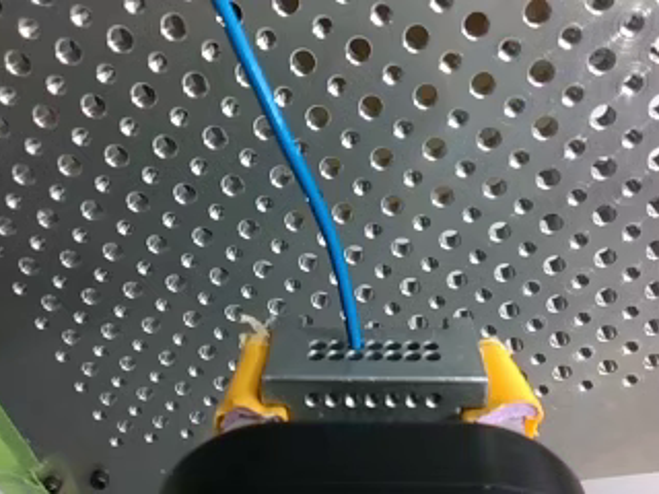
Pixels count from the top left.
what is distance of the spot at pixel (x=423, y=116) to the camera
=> 8.8 inches
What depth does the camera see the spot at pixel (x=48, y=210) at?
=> 10.3 inches
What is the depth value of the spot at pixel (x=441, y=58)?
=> 8.4 inches
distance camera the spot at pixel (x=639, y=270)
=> 9.8 inches
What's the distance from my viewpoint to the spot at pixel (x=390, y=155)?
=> 9.4 inches
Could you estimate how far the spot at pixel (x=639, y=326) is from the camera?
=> 10.3 inches
